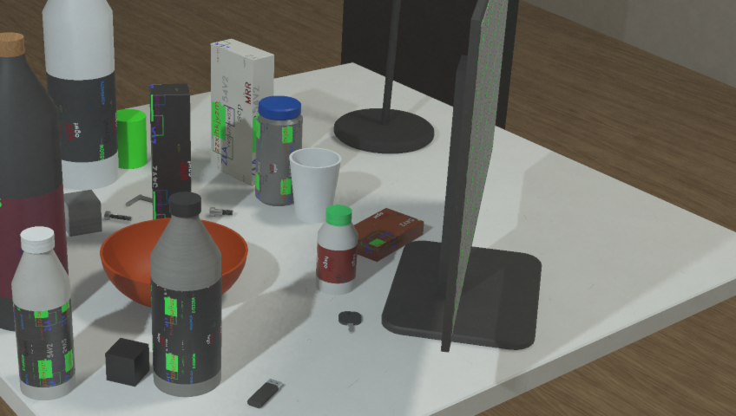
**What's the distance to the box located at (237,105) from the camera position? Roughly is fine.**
about 161 cm

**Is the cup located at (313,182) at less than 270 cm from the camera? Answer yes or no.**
yes

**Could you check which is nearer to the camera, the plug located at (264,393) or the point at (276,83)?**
the plug located at (264,393)

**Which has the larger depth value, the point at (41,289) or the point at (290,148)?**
the point at (290,148)

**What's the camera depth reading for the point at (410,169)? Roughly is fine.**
about 172 cm

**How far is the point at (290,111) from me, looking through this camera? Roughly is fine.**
about 153 cm

